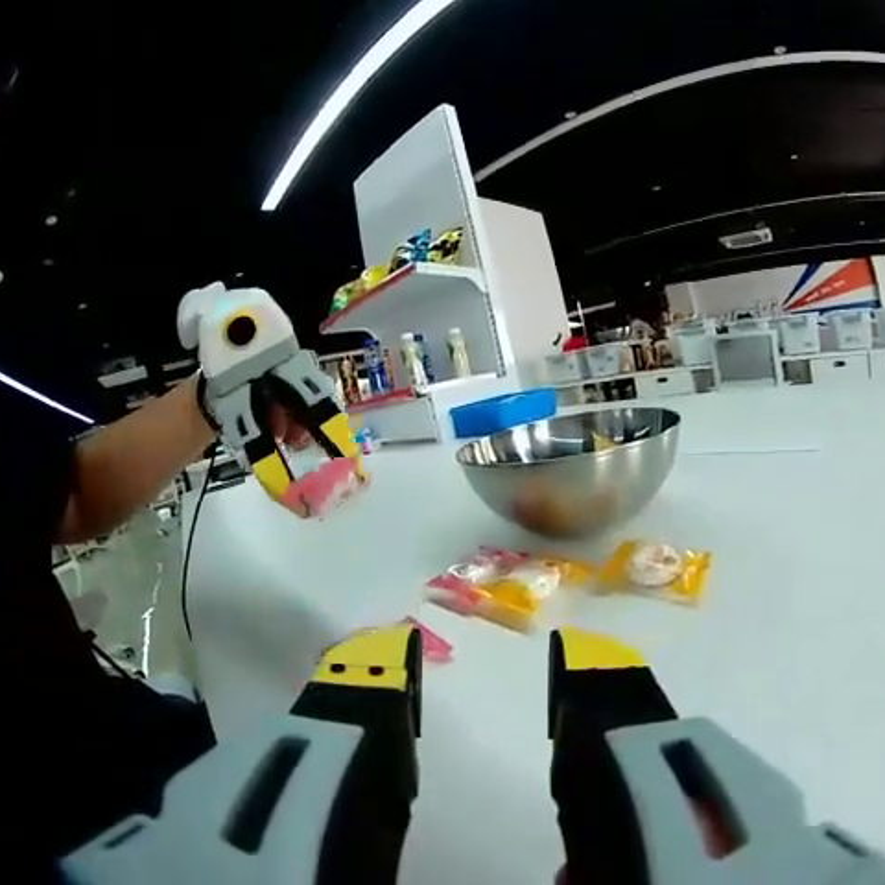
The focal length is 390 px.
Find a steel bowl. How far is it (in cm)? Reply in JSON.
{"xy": [570, 469], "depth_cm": 25.0}
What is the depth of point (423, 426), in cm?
113.3
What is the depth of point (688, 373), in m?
2.141
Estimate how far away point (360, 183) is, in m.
1.578
